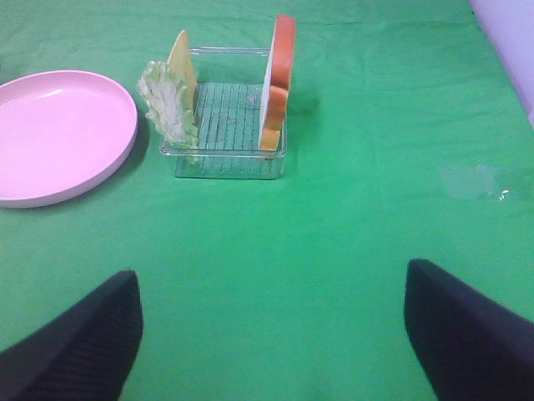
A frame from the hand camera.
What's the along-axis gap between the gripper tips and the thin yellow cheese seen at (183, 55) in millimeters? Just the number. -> 437
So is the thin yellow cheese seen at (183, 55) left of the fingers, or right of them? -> left
